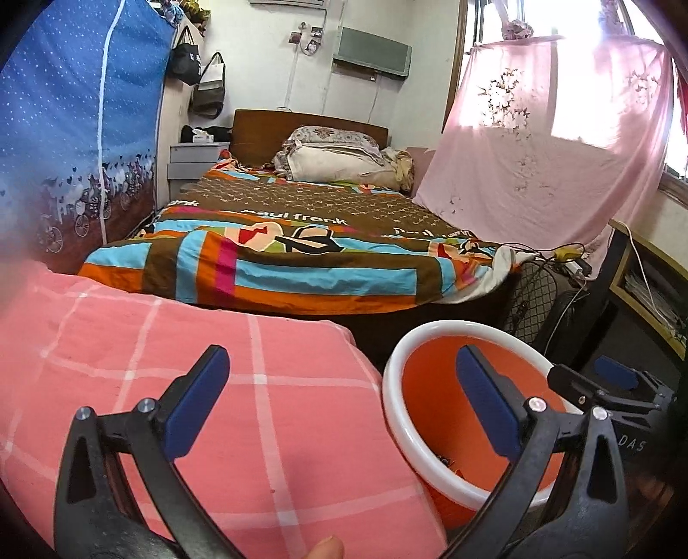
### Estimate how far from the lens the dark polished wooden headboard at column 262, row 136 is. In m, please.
1.963 meters

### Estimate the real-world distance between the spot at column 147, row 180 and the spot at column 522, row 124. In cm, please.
207.6 centimeters

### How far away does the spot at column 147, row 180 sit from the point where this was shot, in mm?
1214 millimeters

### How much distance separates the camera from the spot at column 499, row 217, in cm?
108.0 centimeters

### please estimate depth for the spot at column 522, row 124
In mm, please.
890 millimeters

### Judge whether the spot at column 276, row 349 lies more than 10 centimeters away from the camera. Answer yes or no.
yes

